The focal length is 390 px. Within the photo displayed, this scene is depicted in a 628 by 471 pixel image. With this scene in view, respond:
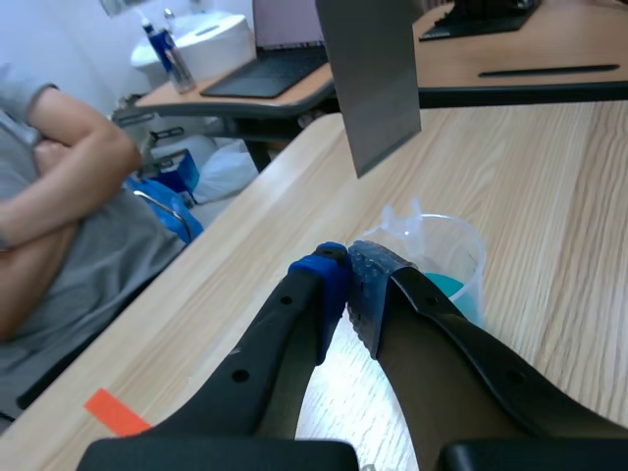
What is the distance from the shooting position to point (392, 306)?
10.0 cm

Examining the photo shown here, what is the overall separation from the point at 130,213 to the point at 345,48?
2.101 ft

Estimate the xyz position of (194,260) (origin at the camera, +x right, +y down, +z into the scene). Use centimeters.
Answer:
(-14.8, 2.1, 46.7)

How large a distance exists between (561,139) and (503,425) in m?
0.456

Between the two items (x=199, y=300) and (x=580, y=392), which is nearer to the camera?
(x=580, y=392)

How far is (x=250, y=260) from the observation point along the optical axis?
1.421 ft

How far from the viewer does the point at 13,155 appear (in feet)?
1.941

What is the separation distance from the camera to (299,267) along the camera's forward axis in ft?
0.350

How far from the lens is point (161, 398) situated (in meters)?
0.330

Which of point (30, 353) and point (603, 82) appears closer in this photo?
point (603, 82)

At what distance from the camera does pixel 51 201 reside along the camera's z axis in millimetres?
573

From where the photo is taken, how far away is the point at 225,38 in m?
1.034

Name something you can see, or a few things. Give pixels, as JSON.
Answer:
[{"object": "blue beaker", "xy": [442, 256]}]

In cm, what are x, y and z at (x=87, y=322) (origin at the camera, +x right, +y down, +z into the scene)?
(-37.2, 12.9, 62.0)

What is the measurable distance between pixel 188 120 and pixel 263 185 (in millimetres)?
2116

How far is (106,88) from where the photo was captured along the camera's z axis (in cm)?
213.5

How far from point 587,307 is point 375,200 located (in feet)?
0.767

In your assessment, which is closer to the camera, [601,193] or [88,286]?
[601,193]
